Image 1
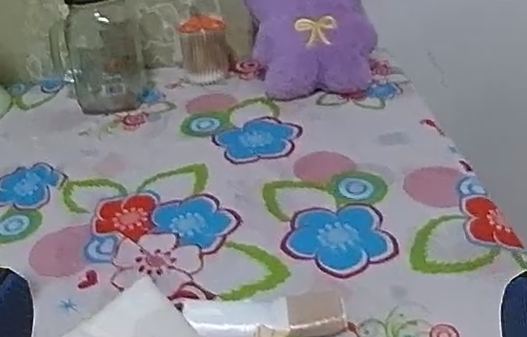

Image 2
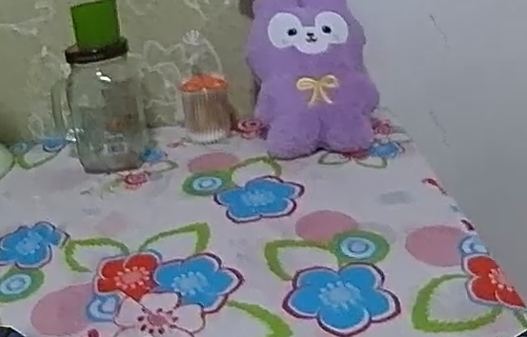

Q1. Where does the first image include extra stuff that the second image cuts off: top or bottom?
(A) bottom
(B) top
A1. A

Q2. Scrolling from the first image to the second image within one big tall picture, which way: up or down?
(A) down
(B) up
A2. B

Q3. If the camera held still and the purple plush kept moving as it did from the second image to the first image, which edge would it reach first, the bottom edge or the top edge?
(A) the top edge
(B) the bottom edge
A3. A

